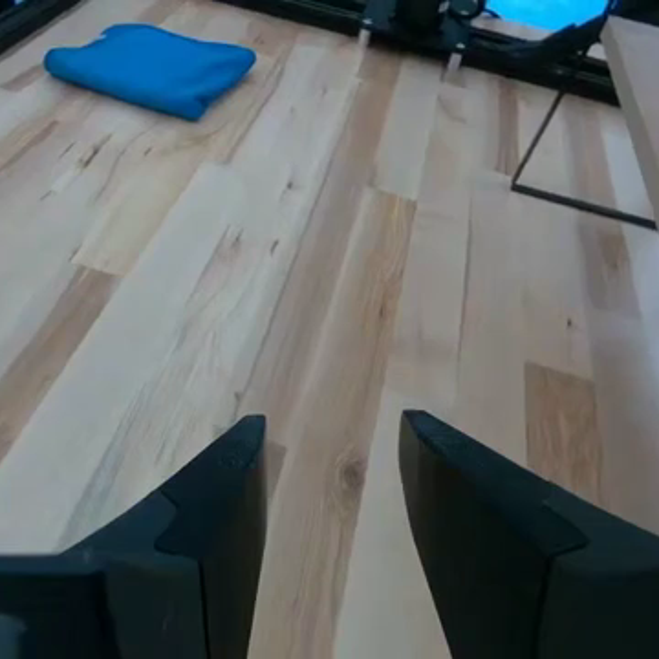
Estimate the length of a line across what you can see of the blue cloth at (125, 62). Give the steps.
Physical span ≈ 15.9 cm
Edges: (60, 47), (231, 87)
Apparent span = √((231 − 60)² + (87 − 47)²) = 176 px
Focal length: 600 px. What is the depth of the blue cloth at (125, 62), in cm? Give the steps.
Distance = focal length × physical span ÷ apparent span = 600 × 15.9 ÷ 176 = 54.2 cm
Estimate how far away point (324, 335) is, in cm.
37.7
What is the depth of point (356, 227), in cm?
45.4
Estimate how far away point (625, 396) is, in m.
0.383
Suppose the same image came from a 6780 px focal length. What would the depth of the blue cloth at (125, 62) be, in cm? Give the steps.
Distance = focal length × physical span ÷ apparent span = 6780 × 15.9 ÷ 176 = 612.5 cm
